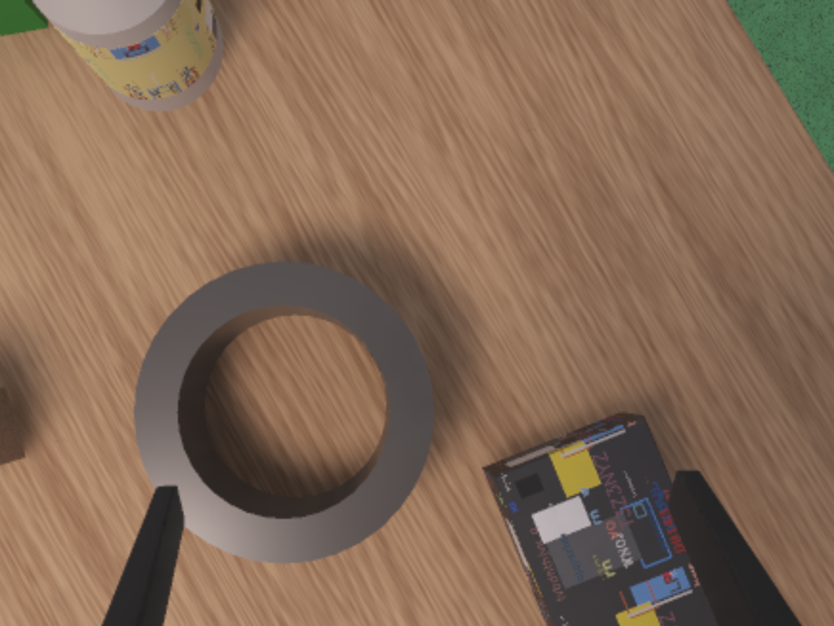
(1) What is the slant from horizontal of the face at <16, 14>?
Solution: 90°.
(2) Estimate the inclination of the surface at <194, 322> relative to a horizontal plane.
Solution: 0°.
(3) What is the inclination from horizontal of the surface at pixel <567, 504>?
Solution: 0°.
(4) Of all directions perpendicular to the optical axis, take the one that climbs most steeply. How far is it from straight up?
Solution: 84°.
